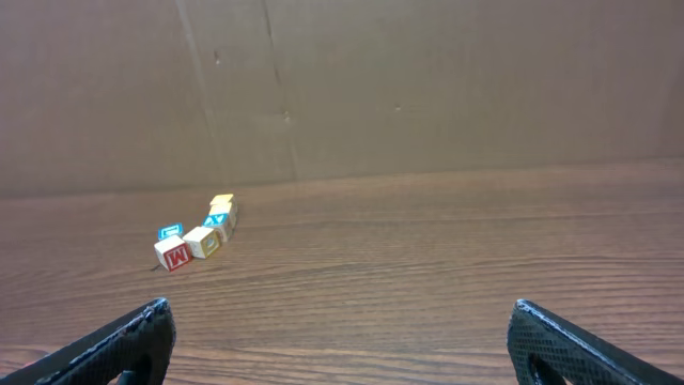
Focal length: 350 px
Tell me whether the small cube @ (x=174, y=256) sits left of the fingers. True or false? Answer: true
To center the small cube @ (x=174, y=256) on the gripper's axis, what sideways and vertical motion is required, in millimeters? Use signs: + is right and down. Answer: -211, 186
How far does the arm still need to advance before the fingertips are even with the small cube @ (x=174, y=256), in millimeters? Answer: 292
